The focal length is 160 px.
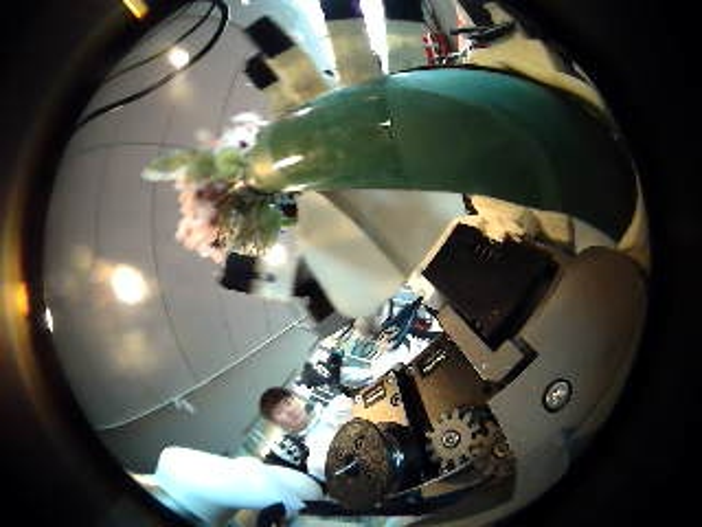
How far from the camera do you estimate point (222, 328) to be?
136.5 cm

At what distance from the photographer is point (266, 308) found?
1933 millimetres

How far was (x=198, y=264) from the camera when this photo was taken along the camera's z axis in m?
1.167

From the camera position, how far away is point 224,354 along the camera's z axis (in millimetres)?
1338

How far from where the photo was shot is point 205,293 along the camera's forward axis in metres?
1.223

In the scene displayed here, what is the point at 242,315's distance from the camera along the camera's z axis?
1.601m

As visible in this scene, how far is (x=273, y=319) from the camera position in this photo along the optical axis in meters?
2.031

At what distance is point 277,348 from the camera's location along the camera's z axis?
206.4cm
